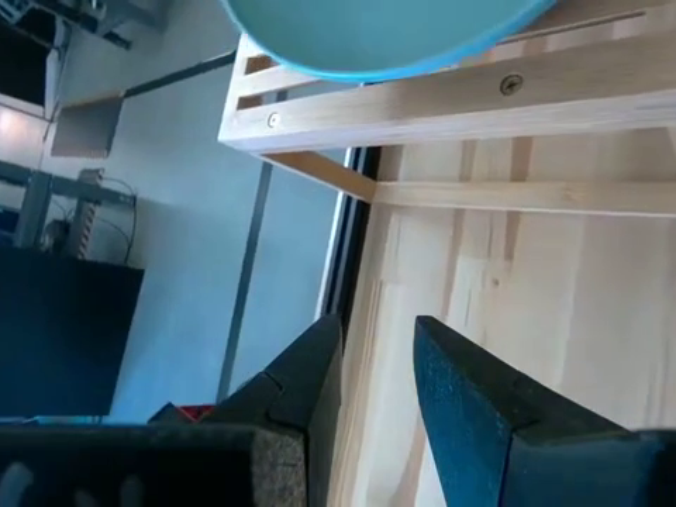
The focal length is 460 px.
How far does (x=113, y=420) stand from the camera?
8.310 ft

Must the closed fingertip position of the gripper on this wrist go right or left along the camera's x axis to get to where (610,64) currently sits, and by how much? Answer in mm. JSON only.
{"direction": "right", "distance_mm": 77}

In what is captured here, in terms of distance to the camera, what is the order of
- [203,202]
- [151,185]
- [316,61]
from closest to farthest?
[316,61], [203,202], [151,185]

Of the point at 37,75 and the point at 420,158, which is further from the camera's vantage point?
the point at 37,75

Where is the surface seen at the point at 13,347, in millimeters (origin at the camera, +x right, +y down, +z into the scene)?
(-1629, 470, 2273)

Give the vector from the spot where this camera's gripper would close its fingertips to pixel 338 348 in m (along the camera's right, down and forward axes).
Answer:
(-0.011, -0.001, -0.020)

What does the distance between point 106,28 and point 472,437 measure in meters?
4.175

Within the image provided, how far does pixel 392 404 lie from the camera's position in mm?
372

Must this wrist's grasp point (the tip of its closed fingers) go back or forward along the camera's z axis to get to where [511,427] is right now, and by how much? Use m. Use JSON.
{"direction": "back", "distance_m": 0.049}

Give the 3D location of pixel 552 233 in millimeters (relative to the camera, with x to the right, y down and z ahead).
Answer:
(148, -14, 313)

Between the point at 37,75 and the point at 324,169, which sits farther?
the point at 37,75

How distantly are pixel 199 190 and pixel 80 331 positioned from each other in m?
1.027

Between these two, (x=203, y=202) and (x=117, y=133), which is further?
(x=117, y=133)

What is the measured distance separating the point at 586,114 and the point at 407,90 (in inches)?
2.96

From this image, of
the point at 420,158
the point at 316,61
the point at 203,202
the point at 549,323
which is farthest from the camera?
the point at 203,202

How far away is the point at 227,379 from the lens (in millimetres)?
1898

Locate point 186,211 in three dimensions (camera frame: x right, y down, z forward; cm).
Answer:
(-79.7, -21.9, 240.9)

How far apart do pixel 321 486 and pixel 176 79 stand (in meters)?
3.094

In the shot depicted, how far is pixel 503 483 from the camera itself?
0.062m

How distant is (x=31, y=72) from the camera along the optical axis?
4.217m

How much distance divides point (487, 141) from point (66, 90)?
510.2 cm

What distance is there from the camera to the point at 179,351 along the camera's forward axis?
2.193 metres

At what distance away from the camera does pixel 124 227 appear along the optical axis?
2.908 metres

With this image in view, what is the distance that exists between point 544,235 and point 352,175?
16.1 cm

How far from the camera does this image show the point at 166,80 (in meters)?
2.908

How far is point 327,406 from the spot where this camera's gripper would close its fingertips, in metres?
0.036

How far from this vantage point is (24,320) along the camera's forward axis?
7.558ft
